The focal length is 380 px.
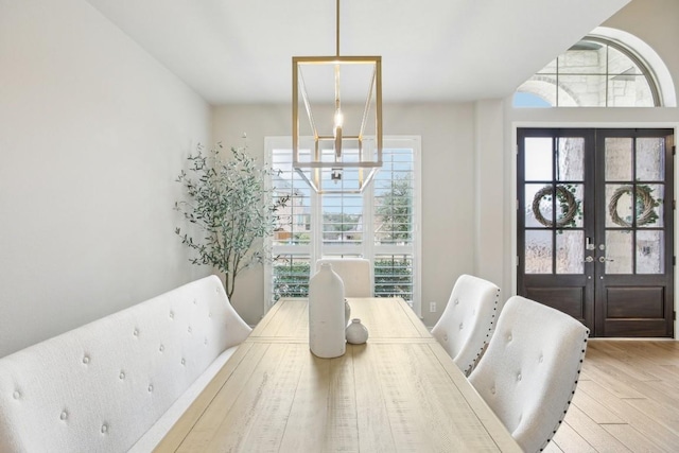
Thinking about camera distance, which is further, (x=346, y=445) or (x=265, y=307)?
(x=265, y=307)

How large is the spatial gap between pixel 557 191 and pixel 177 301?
12.4 ft

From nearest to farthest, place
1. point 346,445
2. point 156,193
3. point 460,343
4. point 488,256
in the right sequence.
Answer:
1. point 346,445
2. point 460,343
3. point 156,193
4. point 488,256

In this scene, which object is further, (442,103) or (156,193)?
(442,103)

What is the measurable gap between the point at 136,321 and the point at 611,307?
4459 mm

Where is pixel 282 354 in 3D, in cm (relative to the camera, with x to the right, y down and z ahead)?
(-24, 54, 162)

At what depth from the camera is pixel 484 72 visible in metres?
3.23

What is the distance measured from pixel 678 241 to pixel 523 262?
1605 mm

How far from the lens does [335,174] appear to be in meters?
1.93

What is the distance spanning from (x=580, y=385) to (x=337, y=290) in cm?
253

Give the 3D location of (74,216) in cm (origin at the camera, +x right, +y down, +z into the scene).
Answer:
(-143, -5, 206)

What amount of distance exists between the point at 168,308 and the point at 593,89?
4.55 m

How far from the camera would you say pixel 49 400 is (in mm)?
1141

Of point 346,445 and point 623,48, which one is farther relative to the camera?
point 623,48

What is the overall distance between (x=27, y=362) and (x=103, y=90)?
5.85ft

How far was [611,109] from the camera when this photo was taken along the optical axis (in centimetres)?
397

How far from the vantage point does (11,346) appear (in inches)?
65.9

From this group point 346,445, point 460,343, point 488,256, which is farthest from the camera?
point 488,256

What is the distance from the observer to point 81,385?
127cm

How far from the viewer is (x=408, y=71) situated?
3219 mm

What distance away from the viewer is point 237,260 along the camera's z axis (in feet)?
12.5

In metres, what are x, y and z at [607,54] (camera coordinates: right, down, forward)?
(2.85, -1.83, 4.07)

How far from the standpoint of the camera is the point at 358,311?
243cm
